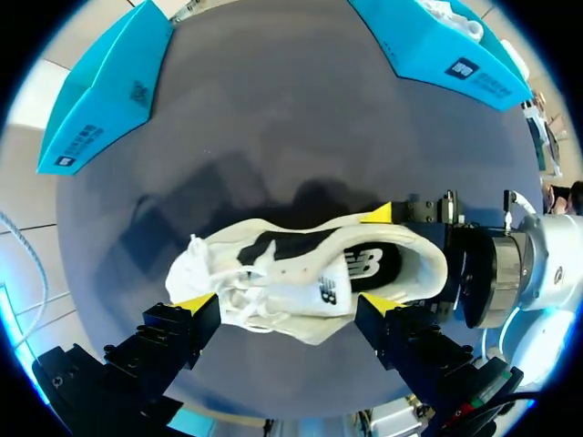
Query: What is the depth value of the surface at <213, 141>, in inches?
Result: approx. 8.8 in
Query: in the picture how much farther away the surface at <394, 93> is than the surface at <194, 304>
(Unit: inches)
Result: approx. 4.6 in
Query: Say which is more distant from the camera: the surface at <133, 185> or the surface at <317, 308>.
Result: the surface at <133, 185>
Query: how about the surface at <392, 293>, is it farther than 9 in from the camera
Result: no
Query: Now find how far the surface at <392, 293> is from the surface at <431, 228>. (Unit: inches)
Result: approx. 5.3 in
Query: the depth at the surface at <431, 228>, in inches?
Result: approx. 8.5 in
